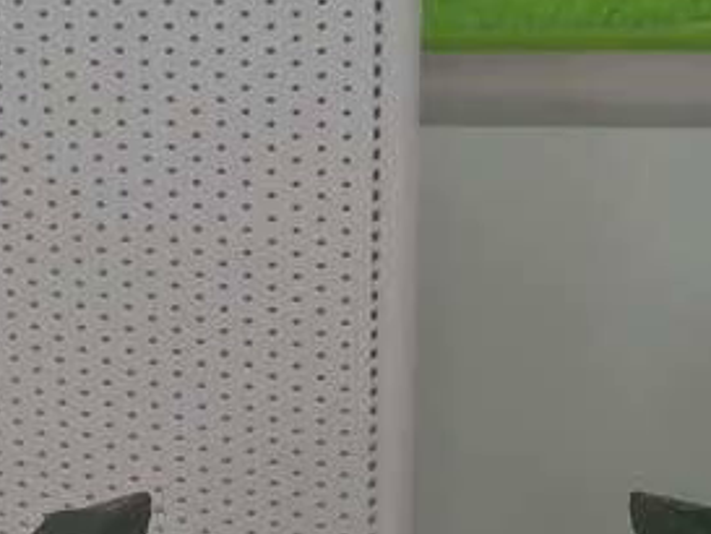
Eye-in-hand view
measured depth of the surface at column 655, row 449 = 1.255 metres
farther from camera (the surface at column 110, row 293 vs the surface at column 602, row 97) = the surface at column 602, row 97
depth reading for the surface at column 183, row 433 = 0.733 metres
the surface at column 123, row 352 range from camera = 0.724 metres
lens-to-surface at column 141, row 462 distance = 0.739 metres
